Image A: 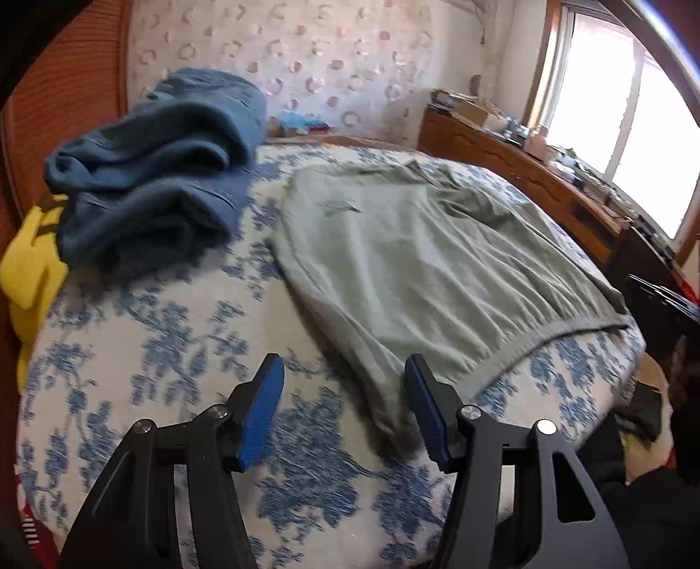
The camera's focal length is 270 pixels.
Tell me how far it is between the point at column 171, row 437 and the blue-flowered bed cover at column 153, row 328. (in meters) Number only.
0.090
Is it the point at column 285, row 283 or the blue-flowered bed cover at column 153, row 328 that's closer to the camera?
blue-flowered bed cover at column 153, row 328
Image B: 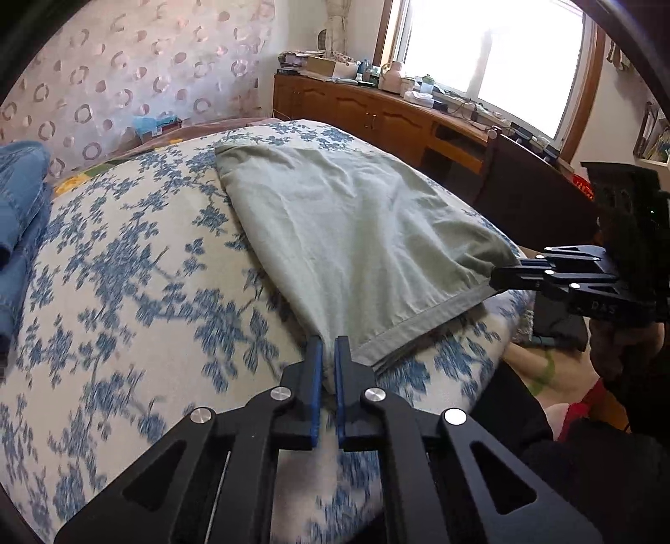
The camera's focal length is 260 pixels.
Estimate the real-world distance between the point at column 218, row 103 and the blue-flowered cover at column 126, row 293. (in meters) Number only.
2.015
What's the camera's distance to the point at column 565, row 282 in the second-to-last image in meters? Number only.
0.216
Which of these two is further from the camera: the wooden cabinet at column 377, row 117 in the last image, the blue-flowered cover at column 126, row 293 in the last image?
wooden cabinet
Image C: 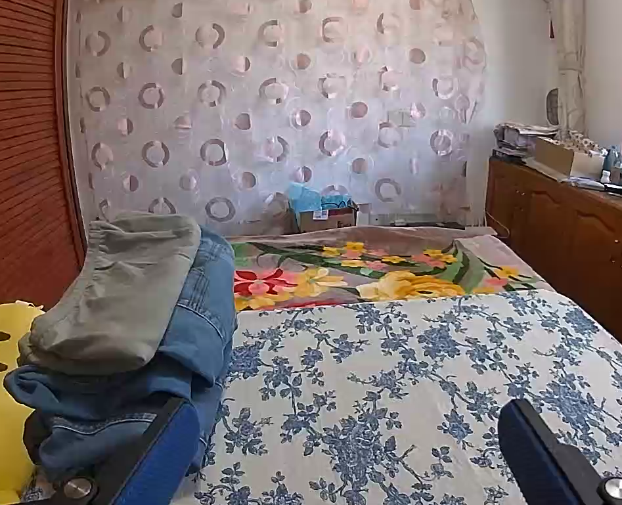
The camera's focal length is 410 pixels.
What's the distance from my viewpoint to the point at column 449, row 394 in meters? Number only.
0.353
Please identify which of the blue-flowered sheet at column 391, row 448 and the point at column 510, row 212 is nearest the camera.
blue-flowered sheet at column 391, row 448
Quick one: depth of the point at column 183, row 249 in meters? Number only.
0.401
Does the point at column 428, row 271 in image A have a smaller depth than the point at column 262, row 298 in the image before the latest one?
no
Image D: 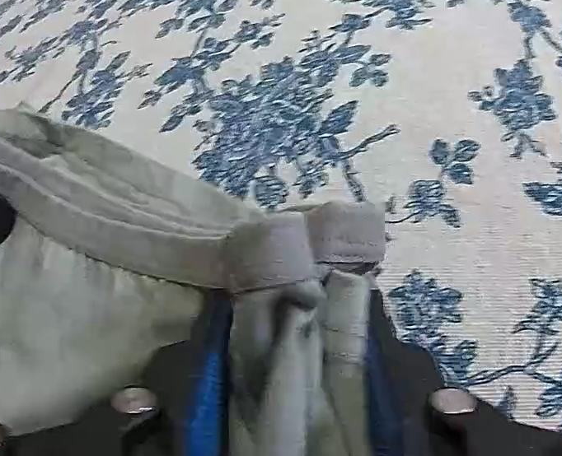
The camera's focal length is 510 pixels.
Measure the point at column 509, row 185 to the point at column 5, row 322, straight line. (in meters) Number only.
0.170
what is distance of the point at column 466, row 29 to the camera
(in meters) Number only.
0.199
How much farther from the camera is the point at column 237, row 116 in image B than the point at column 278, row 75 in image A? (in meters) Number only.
0.285
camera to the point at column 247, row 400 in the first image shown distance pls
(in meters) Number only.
0.080
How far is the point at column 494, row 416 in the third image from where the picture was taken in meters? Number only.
0.320
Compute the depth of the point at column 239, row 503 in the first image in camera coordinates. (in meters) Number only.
0.080
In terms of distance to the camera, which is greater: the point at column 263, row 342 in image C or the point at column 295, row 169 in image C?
point at column 295, row 169 in image C
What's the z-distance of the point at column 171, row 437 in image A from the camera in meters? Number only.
0.062
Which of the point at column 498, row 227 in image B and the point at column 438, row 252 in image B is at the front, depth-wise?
point at column 438, row 252 in image B
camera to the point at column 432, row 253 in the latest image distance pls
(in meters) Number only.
0.142
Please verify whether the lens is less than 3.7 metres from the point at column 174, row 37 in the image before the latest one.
yes
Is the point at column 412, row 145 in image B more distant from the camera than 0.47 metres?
yes
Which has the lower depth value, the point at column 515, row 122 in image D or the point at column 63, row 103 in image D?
point at column 515, row 122 in image D
